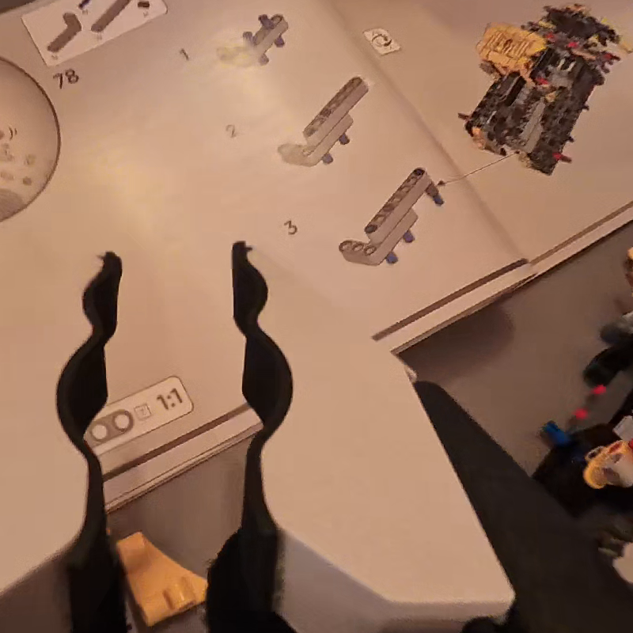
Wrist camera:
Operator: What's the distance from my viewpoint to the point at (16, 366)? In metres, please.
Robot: 0.090 metres
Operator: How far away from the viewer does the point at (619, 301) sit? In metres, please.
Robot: 0.326 metres
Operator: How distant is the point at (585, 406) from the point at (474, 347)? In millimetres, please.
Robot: 50 millimetres
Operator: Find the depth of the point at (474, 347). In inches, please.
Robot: 10.9 inches
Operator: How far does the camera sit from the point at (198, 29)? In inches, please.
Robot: 9.8 inches
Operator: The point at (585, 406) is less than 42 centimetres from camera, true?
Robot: Yes
